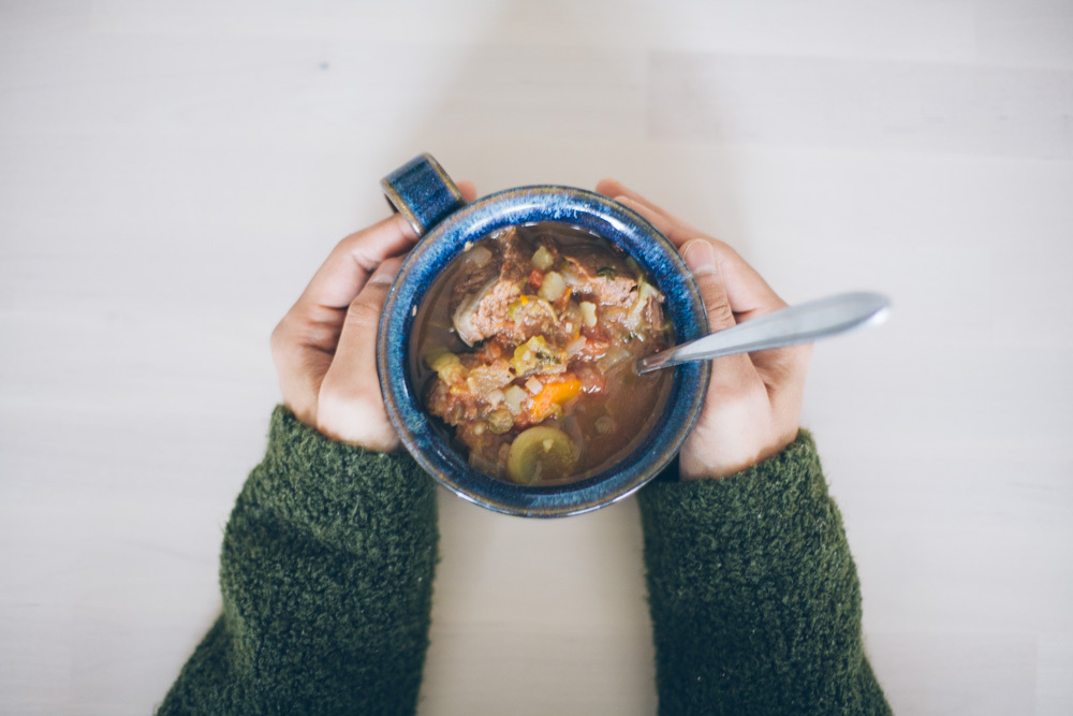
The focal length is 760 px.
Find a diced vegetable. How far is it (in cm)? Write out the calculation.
Position in the image: (540, 455)
Endpoints: (506, 467), (573, 443)
Span in the image = √((573 - 506)² + (467 - 443)²) = 71 px
Actual span ≈ 2.8 cm
Depth = focal length · actual span / span in the image = 760 · 2.8 / 71 = 30.0 cm
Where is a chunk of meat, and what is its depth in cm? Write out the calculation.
Position in the image: (490, 287)
Endpoints: (462, 339), (519, 234)
Span in the image = √((519 - 462)² + (339 - 234)²) = 119 px
Actual span ≈ 4.8 cm
Depth = focal length · actual span / span in the image = 760 · 4.8 / 119 = 30.7 cm
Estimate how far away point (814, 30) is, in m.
0.408
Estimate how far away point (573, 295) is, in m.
0.308
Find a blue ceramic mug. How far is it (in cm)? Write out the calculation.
Position in the image: (444, 247)
Endpoints: (412, 160), (637, 488)
Span in the image = √((637 - 412)² + (488 - 160)²) = 398 px
Actual span ≈ 15.1 cm
Depth = focal length · actual span / span in the image = 760 · 15.1 / 398 = 28.8 cm
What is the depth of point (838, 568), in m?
0.350
